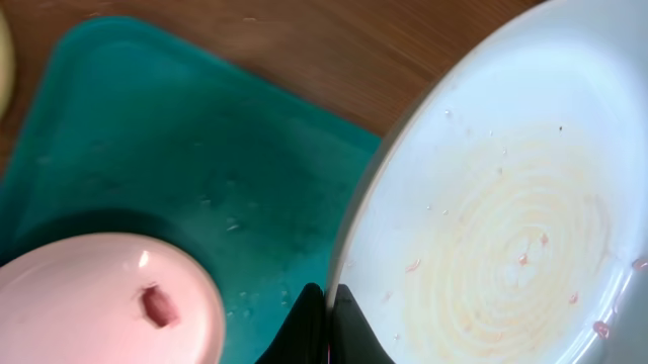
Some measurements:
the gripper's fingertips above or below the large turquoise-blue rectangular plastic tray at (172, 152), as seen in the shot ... Below
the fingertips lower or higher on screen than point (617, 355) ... Higher
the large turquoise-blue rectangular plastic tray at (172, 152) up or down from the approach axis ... Down
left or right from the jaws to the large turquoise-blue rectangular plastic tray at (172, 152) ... Left
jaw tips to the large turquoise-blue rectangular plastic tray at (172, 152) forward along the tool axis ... 19.3 centimetres
